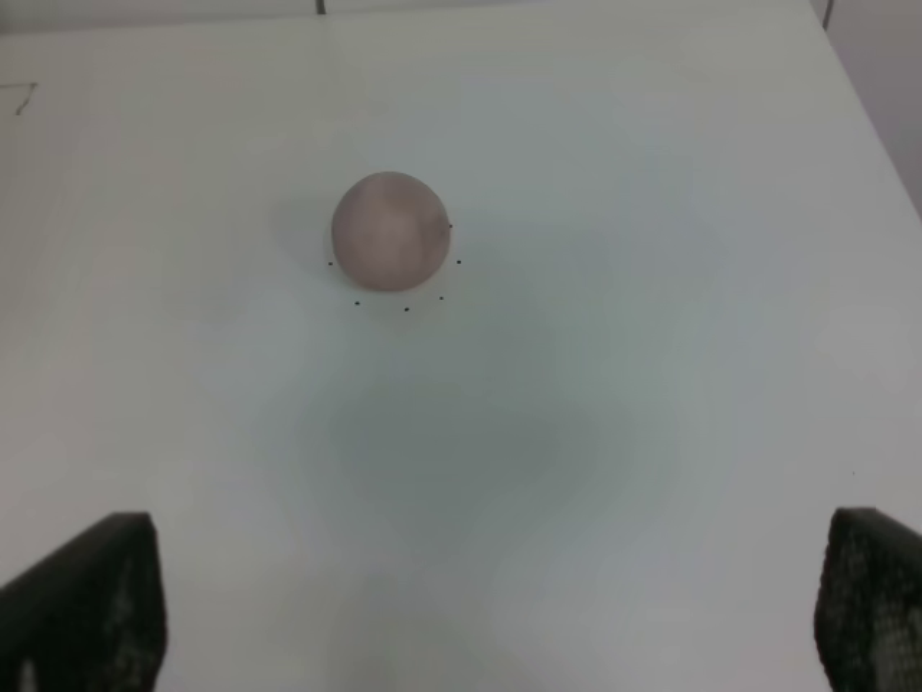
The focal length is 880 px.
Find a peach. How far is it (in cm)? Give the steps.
Pixel: (388, 232)
Endpoints: (332, 232), (451, 232)
Apparent span = 451 - 332 = 119 px
Real span: about 6.3 cm
Depth = focal length * real span / apparent span = 880 * 6.3 / 119 = 46.6 cm
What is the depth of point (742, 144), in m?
0.575
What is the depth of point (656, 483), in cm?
40.9
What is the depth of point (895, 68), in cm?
69.9
